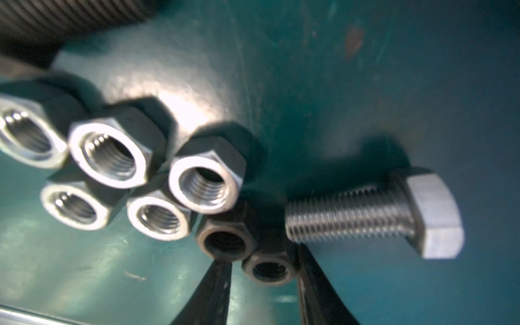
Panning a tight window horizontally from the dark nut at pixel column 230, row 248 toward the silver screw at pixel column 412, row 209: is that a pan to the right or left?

right

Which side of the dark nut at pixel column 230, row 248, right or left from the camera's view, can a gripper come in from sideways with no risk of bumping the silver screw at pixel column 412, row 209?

left

